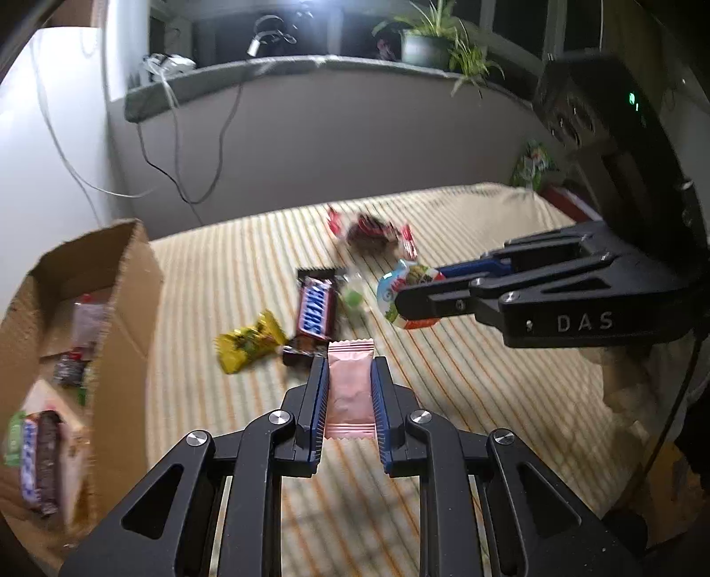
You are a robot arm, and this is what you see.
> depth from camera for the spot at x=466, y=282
Estimated at 120 mm.
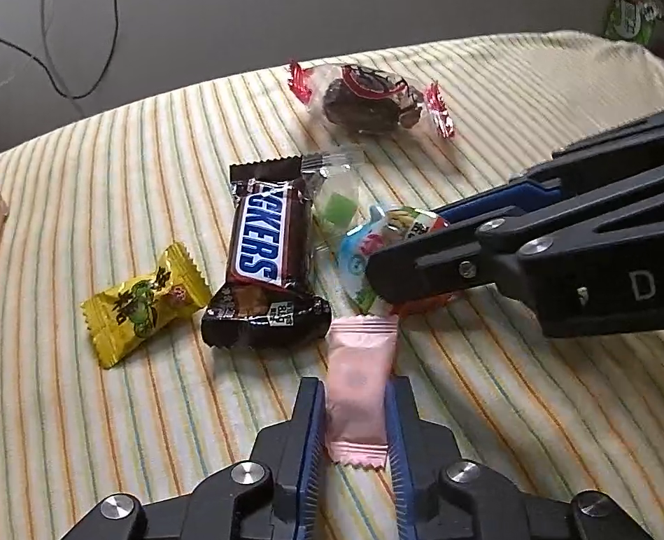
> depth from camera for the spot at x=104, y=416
Estimated at 121 mm.
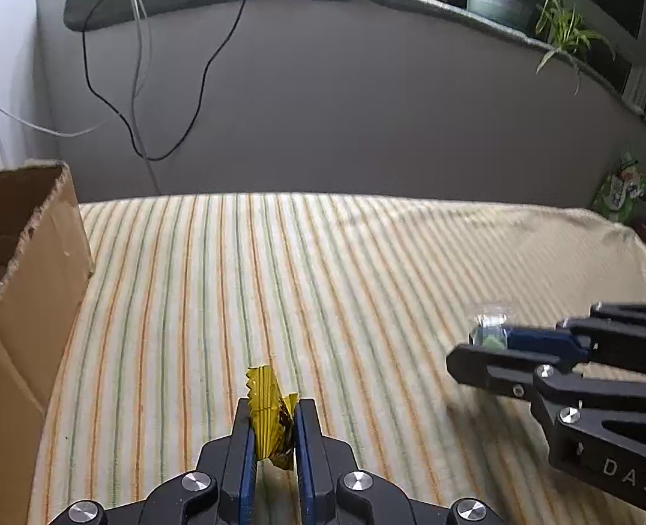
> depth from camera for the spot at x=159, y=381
Estimated at 136 mm.
